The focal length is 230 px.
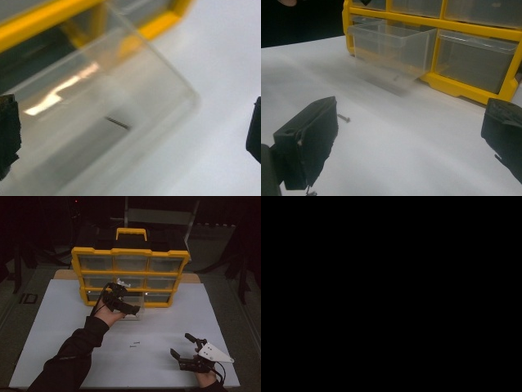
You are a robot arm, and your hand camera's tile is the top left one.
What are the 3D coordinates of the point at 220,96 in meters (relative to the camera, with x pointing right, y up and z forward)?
(0.107, 0.003, 0.286)

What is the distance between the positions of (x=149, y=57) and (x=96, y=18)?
0.198 feet

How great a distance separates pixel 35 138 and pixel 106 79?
0.098 m

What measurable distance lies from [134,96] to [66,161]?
100mm

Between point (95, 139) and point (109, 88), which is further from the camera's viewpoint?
point (109, 88)

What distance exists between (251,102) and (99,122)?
0.609ft

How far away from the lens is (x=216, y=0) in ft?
1.156

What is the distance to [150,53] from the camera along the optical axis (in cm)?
16.7

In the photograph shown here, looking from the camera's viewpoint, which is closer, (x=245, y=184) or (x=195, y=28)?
(x=245, y=184)

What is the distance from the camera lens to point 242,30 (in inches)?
13.29

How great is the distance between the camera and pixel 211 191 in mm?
239

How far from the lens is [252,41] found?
334 mm

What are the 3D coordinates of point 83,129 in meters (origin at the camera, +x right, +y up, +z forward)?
(-0.048, -0.032, 0.235)

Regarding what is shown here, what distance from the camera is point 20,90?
0.139 meters

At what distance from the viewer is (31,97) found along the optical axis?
6.05 inches

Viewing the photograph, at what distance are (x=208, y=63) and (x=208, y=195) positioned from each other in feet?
0.511

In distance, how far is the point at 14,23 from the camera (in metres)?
0.131

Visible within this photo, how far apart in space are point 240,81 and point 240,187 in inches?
4.98

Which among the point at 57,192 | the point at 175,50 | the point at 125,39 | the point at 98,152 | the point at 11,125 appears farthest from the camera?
the point at 175,50

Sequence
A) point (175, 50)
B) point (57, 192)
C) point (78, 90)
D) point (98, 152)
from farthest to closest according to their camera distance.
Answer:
point (175, 50)
point (78, 90)
point (98, 152)
point (57, 192)

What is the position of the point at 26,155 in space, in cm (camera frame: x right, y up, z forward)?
(-9.9, -5.5, 21.2)

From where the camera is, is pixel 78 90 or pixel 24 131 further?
pixel 78 90

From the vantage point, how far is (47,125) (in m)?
0.227
